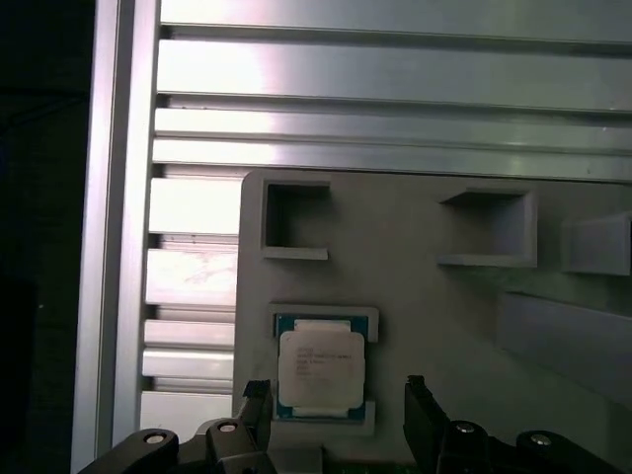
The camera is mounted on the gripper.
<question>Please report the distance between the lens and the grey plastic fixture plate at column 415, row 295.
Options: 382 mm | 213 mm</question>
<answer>213 mm</answer>
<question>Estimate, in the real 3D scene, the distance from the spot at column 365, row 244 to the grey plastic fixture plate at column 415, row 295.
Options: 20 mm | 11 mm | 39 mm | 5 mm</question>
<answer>39 mm</answer>
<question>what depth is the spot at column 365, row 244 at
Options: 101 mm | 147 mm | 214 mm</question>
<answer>214 mm</answer>
